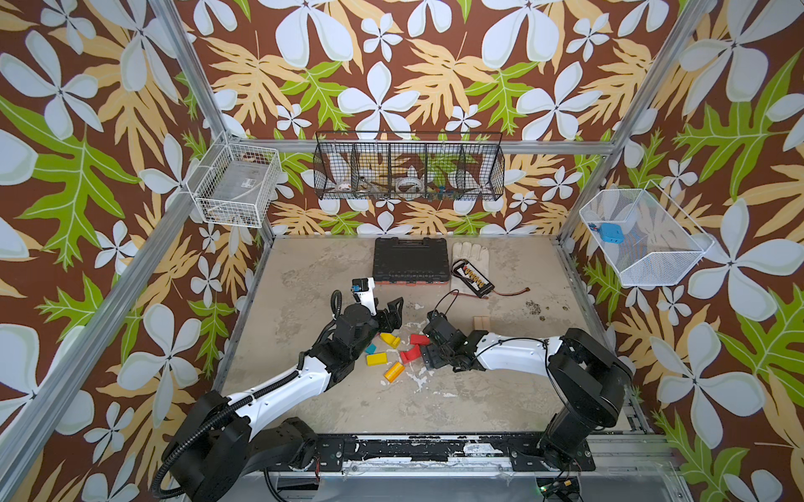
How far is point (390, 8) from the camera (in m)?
0.696
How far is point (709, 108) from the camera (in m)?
0.672
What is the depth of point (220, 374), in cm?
93.3
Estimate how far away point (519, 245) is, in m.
1.219
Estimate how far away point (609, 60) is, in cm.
79.2
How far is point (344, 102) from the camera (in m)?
0.858
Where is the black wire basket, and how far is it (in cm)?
(364, 165), 99.2 cm
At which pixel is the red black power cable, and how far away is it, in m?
(527, 288), 1.071 m
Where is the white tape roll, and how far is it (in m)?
(403, 183), 1.003 m
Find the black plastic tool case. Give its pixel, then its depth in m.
(425, 260), 1.097 m
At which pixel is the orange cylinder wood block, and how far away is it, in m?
(393, 373), 0.875 m
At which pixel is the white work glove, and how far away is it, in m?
(478, 256), 1.149 m
